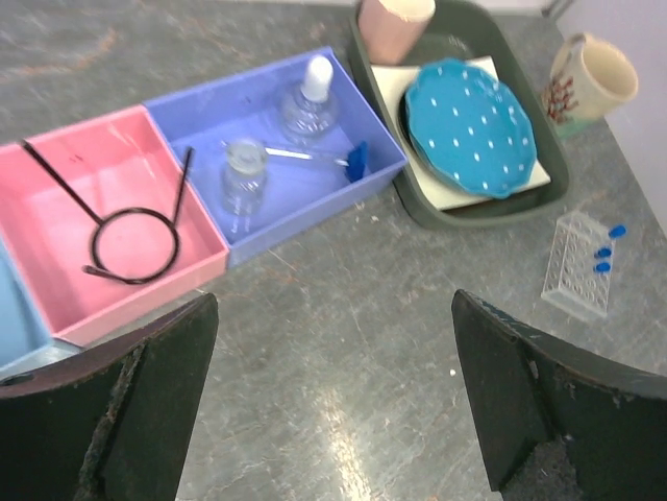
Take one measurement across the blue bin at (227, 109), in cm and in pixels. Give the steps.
Physical size ≈ 17.8 cm
Opposite edges: (245, 72), (321, 220)
Apparent size = sqrt((321 - 245)^2 + (220 - 72)^2) = 166 px
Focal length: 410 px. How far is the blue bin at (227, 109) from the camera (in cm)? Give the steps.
Depth = focal length * physical size / apparent size = 410 * 17.8 / 166 = 44.0 cm
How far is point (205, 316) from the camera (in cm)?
13.4
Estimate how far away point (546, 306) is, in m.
0.541
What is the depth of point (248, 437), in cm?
38.7
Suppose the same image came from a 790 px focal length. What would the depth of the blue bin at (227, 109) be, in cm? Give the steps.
Depth = focal length * physical size / apparent size = 790 * 17.8 / 166 = 84.7 cm
